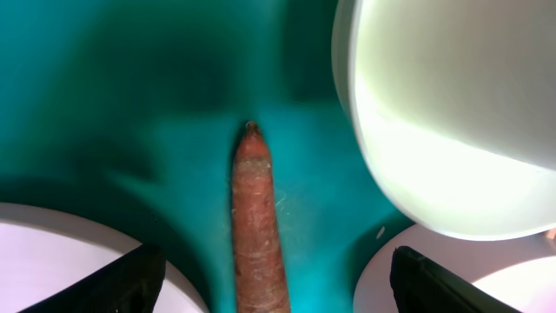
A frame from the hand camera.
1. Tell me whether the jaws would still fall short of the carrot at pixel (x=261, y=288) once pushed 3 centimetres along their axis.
Nope.
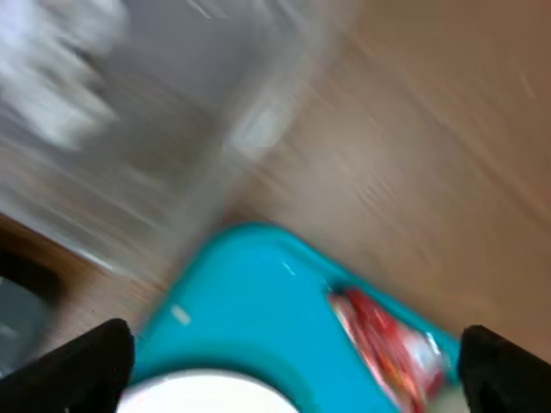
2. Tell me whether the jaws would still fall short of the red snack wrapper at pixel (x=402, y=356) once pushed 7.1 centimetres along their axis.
Yep.
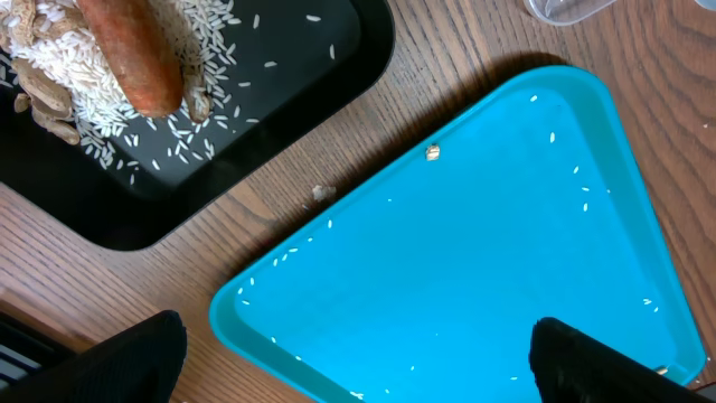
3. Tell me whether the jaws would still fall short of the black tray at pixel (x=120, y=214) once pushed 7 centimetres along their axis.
Yep.
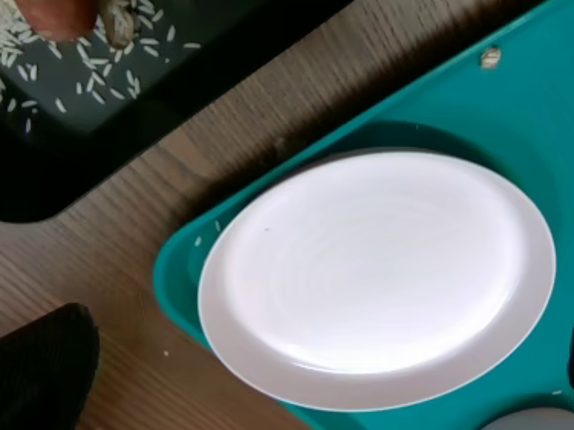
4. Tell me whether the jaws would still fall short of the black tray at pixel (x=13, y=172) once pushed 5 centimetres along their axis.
Yep.
